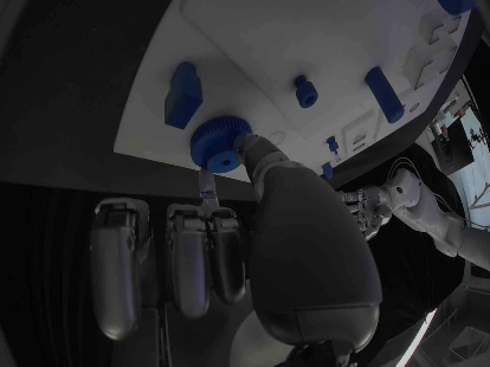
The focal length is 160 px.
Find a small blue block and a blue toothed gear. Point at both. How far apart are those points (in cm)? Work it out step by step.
Small blue block: pixel (184, 100), depth ≈ 7.0 cm
Blue toothed gear: pixel (213, 141), depth ≈ 13.0 cm
Offset in the image plane ≈ 0.4 cm
Depth offset = 13.0 - 7.0 = 6.0 cm
Straight-line distance = sqrt(offset in the image plane^2 + depth offset^2) = sqrt(0.4^2 + 6.0^2) = 6.0 cm
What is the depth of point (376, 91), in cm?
9.1
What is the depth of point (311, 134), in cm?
15.8
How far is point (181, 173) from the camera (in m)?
0.188
